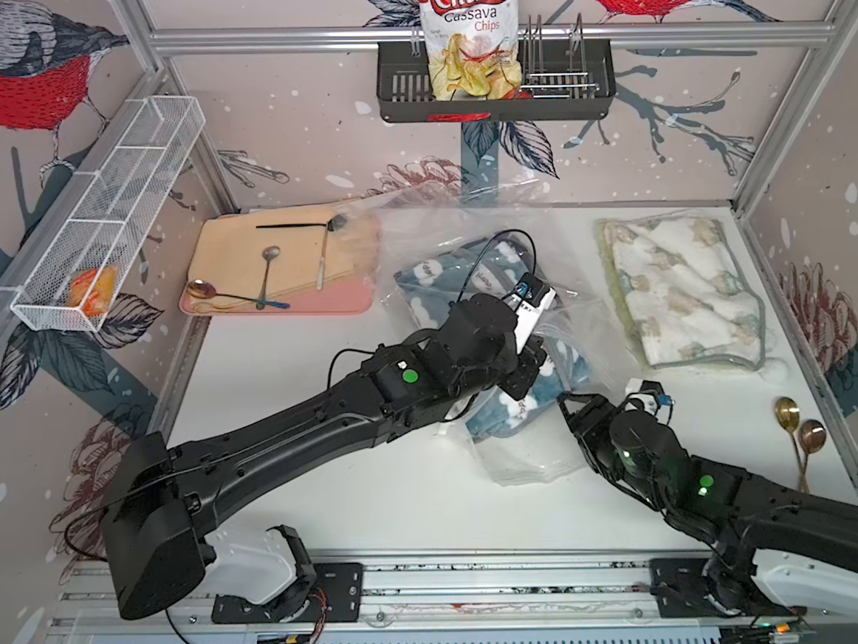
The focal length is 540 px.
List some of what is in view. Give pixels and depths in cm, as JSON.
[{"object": "beige wooden cutting board", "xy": [320, 241], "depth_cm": 117.0}, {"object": "silver white-handled spoon", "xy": [319, 284], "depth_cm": 108.6}, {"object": "pink tray", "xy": [351, 293], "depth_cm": 108.2}, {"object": "red Chuba chips bag", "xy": [471, 11], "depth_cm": 82.9}]
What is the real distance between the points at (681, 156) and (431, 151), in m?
0.562
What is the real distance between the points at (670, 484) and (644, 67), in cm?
77.1
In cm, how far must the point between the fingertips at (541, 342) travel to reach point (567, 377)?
16.1
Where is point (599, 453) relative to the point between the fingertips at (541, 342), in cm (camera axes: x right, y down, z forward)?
7.7, 14.9, -1.1
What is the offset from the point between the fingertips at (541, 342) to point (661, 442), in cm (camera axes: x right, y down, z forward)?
11.7, 9.2, -13.1
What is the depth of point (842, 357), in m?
0.969
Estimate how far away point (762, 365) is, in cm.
94.0
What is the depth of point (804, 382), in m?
0.955
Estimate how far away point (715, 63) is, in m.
1.038
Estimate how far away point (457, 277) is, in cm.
99.4
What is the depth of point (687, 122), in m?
1.147
